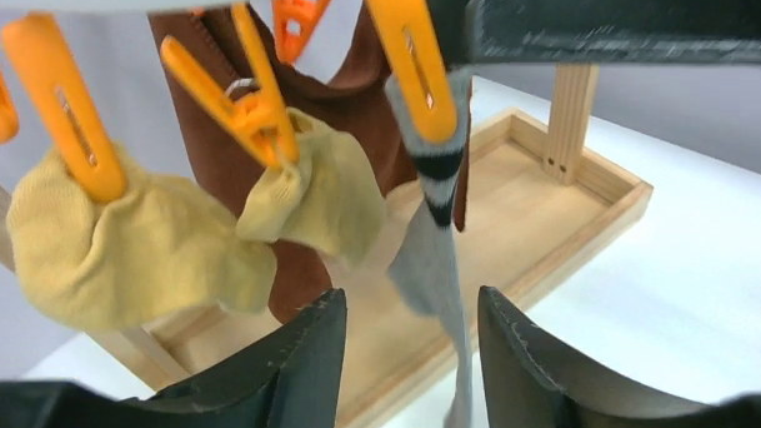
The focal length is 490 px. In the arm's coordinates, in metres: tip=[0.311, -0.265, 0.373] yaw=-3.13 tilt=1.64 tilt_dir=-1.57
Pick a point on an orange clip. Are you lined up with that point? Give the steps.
Orange clip: pixel (81, 154)
Where the gripper would land, going straight down: below the image
Error right in the image ≈ -0.100 m
Error up in the image ≈ 0.037 m
Image right, in the arm's axes = (cos(yaw), sin(yaw)) = (cos(-3.13), sin(-3.13)) = (-1.000, -0.012)
Image up, in the arm's axes = (-sin(yaw), cos(yaw)) = (0.012, -1.000)
Move = error right × image right + error up × image up = -0.100 × (-1.000, -0.012) + 0.037 × (0.012, -1.000) = (0.100, -0.036) m
Target = tip + move = (0.311, -0.265) + (0.100, -0.036) = (0.411, -0.301) m
Distance to move = √(0.100² + (-0.036)²) = 0.106 m
Lined up (within 0.02 m)? 0.106 ≥ 0.02, so no
